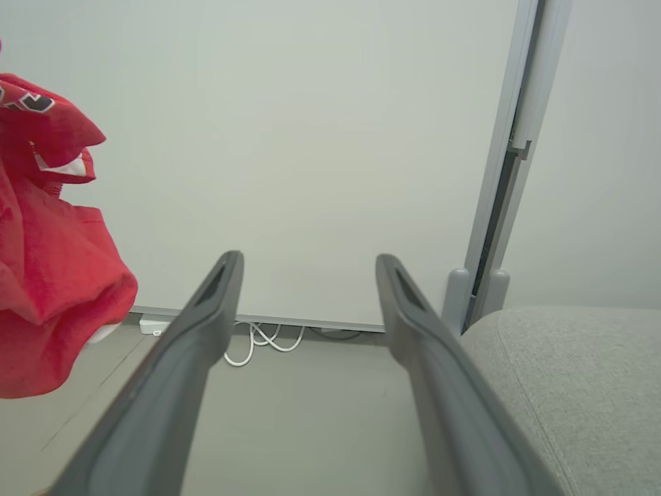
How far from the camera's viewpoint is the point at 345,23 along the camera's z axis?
539mm

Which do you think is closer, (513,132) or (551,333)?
(551,333)

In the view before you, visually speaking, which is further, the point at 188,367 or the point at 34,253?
the point at 34,253

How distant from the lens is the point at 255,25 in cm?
54.7

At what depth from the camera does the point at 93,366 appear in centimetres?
74.0

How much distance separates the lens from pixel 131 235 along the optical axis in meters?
0.738

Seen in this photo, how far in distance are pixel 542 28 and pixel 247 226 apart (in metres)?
0.622

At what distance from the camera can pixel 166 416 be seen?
0.060 m

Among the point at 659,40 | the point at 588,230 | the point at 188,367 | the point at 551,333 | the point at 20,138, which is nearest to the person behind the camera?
the point at 188,367

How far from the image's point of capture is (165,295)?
2.644 feet

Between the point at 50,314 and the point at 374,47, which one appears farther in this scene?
the point at 374,47

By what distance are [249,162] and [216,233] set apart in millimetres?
179

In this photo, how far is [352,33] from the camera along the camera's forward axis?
54.5 centimetres

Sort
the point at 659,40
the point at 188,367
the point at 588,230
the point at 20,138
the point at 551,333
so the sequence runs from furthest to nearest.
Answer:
1. the point at 588,230
2. the point at 659,40
3. the point at 551,333
4. the point at 20,138
5. the point at 188,367

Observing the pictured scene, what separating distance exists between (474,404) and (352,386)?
72.5 centimetres

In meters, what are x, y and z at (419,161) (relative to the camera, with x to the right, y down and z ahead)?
(0.163, -0.159, 0.629)

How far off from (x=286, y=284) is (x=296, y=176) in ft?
0.826

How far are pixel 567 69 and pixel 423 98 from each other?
0.229 m

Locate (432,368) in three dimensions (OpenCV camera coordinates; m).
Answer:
(0.021, 0.025, 0.071)

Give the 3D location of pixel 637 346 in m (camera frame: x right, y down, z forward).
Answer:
(0.305, 0.097, 0.337)

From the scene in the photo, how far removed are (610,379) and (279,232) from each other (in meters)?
0.564

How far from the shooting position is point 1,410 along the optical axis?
619 mm

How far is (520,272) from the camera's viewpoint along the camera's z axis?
71.6cm
